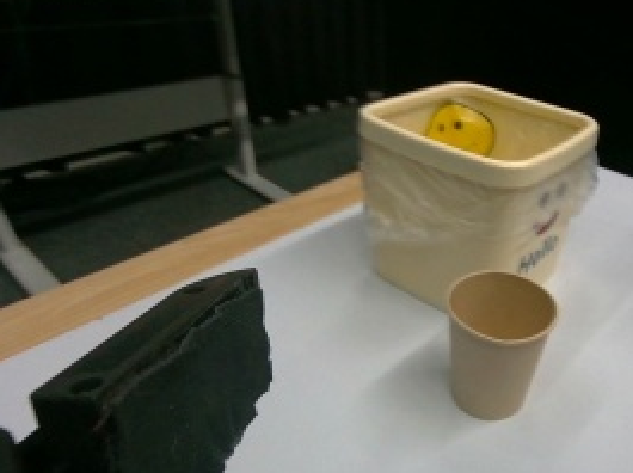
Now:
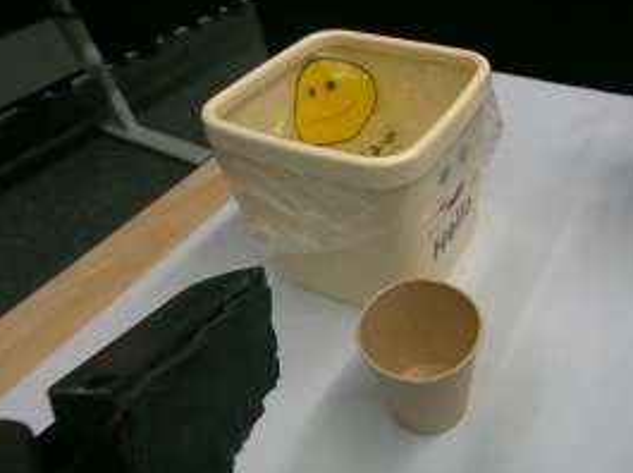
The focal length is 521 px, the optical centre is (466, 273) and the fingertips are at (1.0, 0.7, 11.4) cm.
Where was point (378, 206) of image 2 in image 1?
[486, 204]
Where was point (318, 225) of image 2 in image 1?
[430, 216]
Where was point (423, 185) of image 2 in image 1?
[528, 196]
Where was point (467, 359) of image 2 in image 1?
[540, 334]
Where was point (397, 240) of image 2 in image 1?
[493, 241]
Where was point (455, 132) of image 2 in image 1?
[562, 162]
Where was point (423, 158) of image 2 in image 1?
[535, 170]
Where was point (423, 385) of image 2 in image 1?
[496, 347]
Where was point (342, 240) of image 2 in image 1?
[446, 233]
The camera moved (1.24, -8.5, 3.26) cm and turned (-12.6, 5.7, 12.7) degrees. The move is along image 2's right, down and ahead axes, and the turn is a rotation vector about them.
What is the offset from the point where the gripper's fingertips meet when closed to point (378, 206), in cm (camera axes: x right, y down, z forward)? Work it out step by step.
Same point in image 1: (486, 204)
Lens distortion: small
With the camera's turn undone = (486, 204) rotated by (12.6, -5.7, -12.7) degrees = (404, 85)
Disparity in y = 85 − 206 = -121 px
Pixels from centre = 85 − 273 = -188 px
Depth = (focal length × move down − pixels from centre × move ahead) ÷ disparity = (521 × (-8.5) − (-188) × 3.26) ÷ (-121) = (-4428.5 − (-612.88)) ÷ (-121) = -3815.62 ÷ (-121) = 31.5 cm
Right of the camera = (x − centre x) × depth ÷ focal length = (378 − 466) × 31.5 ÷ 521 = -5.3 cm
Down from the camera = (y − centre y) × depth ÷ focal length = (206 − 273) × 31.5 ÷ 521 = -4.1 cm
From the fingertips = (right, down, depth) − fingertips = (-5.3, -4.1, 31.5) − (1.0, 0.7, 11.4) = (-6.3, -4.8, 20.1) cm
Is that point where the fingertips would close? no
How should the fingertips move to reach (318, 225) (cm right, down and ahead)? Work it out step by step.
Same point in image 1: (430, 216)
Lens distortion: small
With the camera's turn undone = (430, 216) rotated by (12.6, -5.7, -12.7) degrees = (349, 111)
Disparity in y = 111 − 225 = -114 px
Pixels from centre = 111 − 273 = -162 px
Depth = (focal length × move down − pixels from centre × move ahead) ÷ disparity = (521 × (-8.5) − (-162) × 3.26) ÷ (-114) = (-4428.5 − (-528.12)) ÷ (-114) = -3900.38 ÷ (-114) = 34.2 cm
Right of the camera = (x − centre x) × depth ÷ focal length = (318 − 466) × 34.2 ÷ 521 = -9.7 cm
Down from the camera = (y − centre y) × depth ÷ focal length = (225 − 273) × 34.2 ÷ 521 = -3.2 cm
From the fingertips = (right, down, depth) − fingertips = (-9.7, -3.2, 34.2) − (1.0, 0.7, 11.4) = (-10.7, -3.9, 22.8) cm
Is that point where the fingertips would close? no
